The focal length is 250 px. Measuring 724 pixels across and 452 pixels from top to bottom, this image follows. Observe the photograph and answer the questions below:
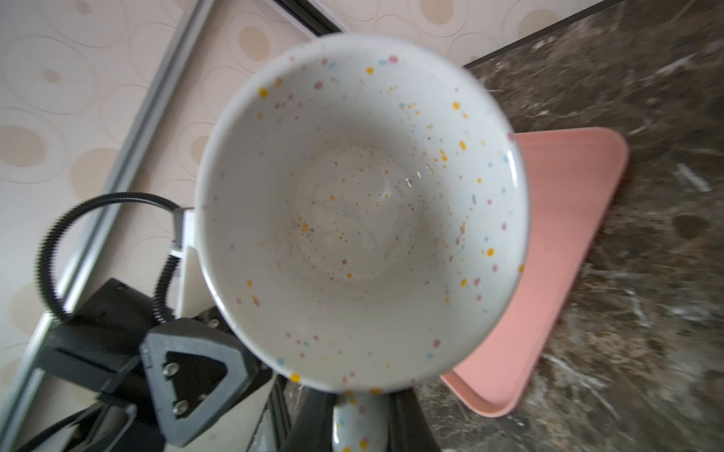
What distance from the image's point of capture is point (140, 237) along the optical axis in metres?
0.471

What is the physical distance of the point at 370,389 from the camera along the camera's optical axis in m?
0.067

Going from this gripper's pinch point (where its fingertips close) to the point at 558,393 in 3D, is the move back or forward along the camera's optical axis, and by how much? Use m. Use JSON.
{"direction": "forward", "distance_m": 0.105}

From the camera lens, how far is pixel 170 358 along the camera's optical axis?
150mm

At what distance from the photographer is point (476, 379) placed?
0.250 m

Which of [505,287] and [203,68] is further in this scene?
[203,68]

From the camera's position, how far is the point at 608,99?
0.800 ft

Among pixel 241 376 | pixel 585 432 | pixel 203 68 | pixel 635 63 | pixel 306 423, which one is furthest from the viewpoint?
pixel 203 68

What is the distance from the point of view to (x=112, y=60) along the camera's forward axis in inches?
16.54

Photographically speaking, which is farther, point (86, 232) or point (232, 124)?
point (86, 232)

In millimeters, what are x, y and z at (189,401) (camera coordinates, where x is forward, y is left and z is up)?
(151, 103, -100)

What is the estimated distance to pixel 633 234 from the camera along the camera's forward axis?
0.197 m

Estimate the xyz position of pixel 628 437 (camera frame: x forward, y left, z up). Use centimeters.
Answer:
(16.5, -17.4, -13.1)

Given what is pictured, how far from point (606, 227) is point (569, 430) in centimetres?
15.2

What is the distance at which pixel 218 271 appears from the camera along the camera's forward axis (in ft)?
0.224

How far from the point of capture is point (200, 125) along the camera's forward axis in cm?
48.7

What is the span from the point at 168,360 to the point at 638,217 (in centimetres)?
34.3

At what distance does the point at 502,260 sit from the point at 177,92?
1.941 ft

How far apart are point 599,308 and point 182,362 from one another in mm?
298

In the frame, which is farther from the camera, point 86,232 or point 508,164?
point 86,232

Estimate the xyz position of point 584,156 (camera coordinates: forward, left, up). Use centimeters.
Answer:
(24.0, -21.2, 6.0)

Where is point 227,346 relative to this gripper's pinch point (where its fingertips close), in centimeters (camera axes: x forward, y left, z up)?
(3.7, 6.8, -0.9)

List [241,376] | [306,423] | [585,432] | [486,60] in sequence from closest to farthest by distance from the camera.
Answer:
[306,423] → [241,376] → [585,432] → [486,60]

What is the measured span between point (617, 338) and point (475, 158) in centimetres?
21.0

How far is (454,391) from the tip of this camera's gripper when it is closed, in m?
0.211

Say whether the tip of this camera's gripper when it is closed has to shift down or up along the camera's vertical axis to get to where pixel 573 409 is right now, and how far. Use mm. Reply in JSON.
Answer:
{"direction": "down", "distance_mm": 80}

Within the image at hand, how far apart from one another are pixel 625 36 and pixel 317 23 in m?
0.497
